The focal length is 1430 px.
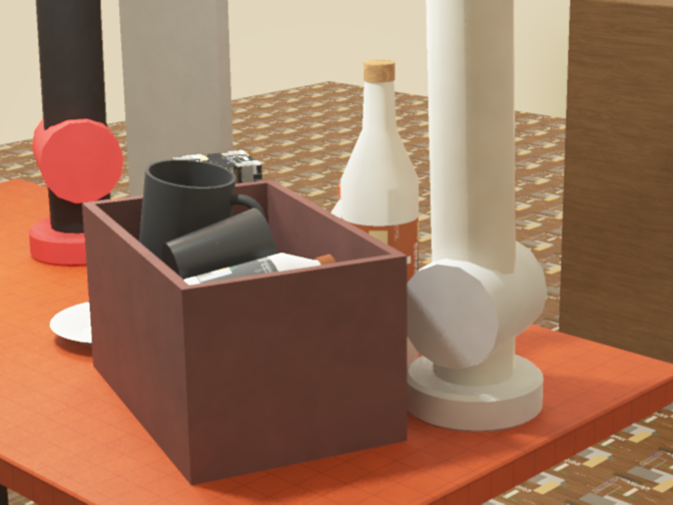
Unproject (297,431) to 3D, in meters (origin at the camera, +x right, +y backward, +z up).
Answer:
(-0.033, -1.205, -0.151)

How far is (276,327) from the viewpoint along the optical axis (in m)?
1.171

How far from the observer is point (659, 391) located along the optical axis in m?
1.377

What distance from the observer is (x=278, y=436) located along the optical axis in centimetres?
119.8

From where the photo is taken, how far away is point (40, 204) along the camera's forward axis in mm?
2046

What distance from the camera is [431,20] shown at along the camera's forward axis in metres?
1.214

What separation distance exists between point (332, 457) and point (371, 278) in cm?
16.0

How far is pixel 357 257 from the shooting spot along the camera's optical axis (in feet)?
4.187

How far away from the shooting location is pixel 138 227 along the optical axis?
140.8 centimetres

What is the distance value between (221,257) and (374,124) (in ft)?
0.702

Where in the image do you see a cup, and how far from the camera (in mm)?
[220, 245], 1258 mm

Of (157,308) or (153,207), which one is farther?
(153,207)

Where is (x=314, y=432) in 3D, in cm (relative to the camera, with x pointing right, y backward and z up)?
(-1.8, -121.2, -15.3)

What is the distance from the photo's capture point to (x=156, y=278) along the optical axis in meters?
1.186

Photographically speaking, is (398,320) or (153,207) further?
(153,207)

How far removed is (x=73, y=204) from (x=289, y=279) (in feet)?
2.193

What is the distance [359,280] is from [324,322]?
45 millimetres
